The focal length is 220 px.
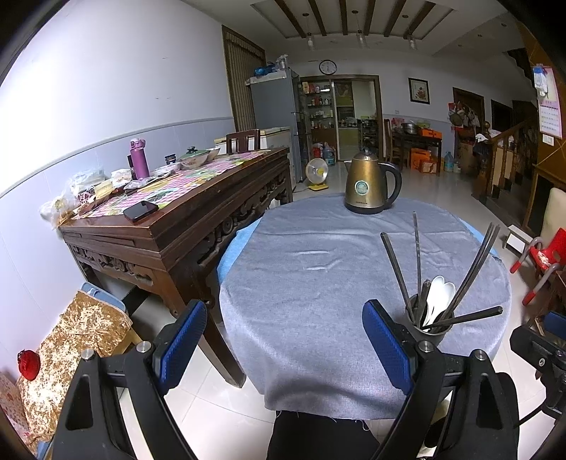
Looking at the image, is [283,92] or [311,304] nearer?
[311,304]

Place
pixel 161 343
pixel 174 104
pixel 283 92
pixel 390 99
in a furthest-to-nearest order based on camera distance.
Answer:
pixel 390 99 > pixel 283 92 > pixel 174 104 > pixel 161 343

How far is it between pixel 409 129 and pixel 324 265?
4.02 metres

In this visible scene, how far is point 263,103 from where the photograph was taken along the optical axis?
2.70 m

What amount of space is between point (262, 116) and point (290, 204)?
2.60m

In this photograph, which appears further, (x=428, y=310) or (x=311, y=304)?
(x=311, y=304)

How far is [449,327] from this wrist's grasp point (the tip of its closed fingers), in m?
0.25

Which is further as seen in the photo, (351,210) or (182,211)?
(351,210)

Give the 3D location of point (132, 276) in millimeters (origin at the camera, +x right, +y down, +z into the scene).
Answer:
(-445, 98, 525)

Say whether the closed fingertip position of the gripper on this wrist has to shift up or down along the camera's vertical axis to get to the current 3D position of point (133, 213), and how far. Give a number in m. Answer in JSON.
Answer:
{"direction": "up", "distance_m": 0.104}

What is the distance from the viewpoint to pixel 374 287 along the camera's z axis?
43.7 centimetres

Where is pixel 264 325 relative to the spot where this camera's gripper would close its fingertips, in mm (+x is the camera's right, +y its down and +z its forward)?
(-33, 120, 259)

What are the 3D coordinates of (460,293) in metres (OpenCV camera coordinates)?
(0.243, 0.068, 0.215)

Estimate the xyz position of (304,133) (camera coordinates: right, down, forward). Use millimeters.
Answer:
(366, -1823, 3297)

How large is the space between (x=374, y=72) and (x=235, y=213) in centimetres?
480.1

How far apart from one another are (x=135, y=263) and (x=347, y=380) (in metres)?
0.53

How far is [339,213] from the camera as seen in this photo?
2.516ft

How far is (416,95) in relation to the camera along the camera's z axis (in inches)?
125.41

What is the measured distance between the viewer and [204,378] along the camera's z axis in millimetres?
814

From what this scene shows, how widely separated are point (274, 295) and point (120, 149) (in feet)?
4.61

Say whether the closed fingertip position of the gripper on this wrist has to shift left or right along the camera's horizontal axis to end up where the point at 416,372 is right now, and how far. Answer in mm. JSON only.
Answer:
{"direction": "right", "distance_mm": 53}

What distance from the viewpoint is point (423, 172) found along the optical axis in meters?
3.44

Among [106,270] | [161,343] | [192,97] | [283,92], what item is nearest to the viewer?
[161,343]

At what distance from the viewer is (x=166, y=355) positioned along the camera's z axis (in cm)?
7.0

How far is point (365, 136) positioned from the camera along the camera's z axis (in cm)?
438.2

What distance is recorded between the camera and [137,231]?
0.38 metres

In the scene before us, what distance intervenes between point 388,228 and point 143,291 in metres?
1.60
